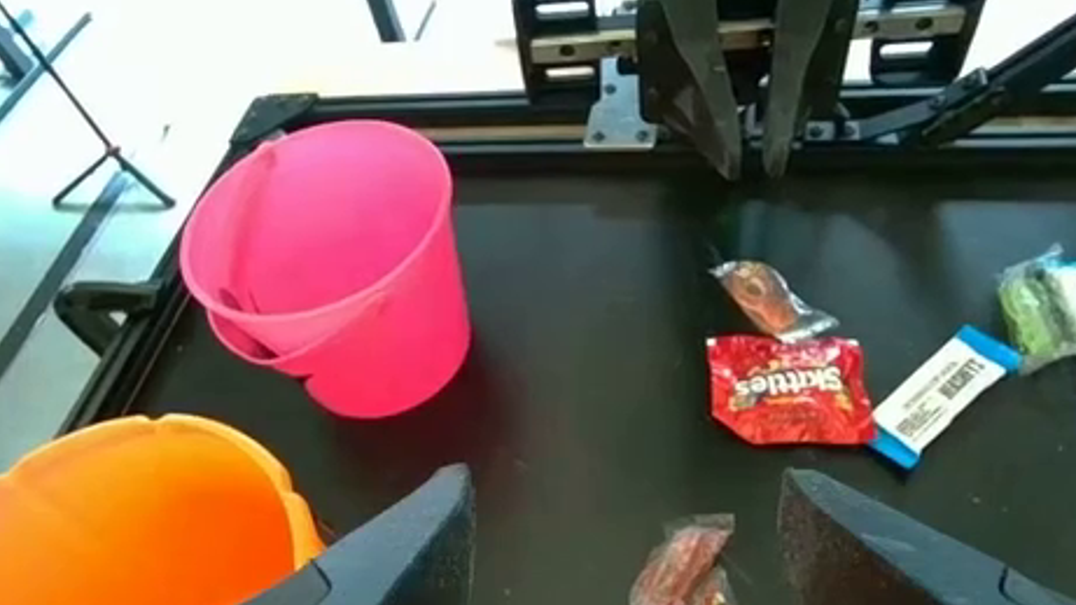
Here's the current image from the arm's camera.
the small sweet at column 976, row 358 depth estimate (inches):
16
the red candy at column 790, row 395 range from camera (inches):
16
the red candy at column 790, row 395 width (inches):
3
